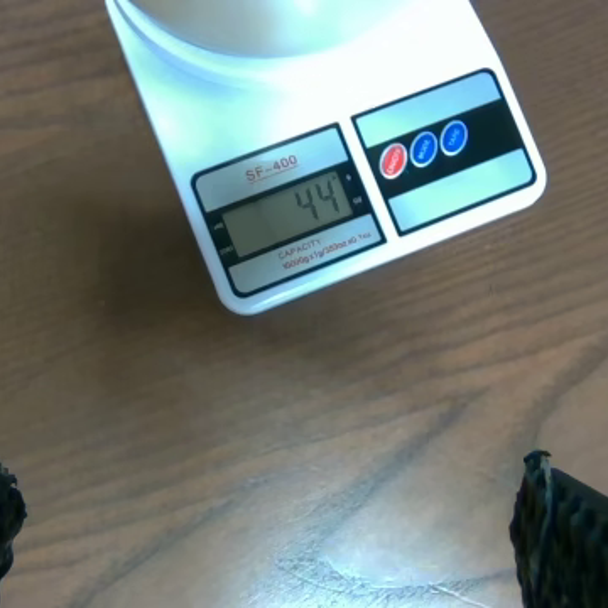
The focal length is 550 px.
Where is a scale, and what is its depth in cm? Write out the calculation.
Location: (352, 151)
Edge pixels: (168, 162), (487, 38)
Size in the image = √((487 - 168)² + (162 - 38)²) = 342 px
Real size ≈ 15.2 cm
Depth = focal length × real size / size in the image = 550 × 15.2 / 342 = 24.4 cm
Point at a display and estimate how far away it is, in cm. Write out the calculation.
Location: (309, 205)
Edge pixels: (231, 234), (343, 192)
Size in the image = √((343 - 231)² + (234 - 192)²) = 120 px
Real size ≈ 5.0 cm
Depth = focal length × real size / size in the image = 550 × 5.0 / 120 = 22.9 cm
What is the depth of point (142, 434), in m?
0.223
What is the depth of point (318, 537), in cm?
21.9
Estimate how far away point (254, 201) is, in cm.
22.5
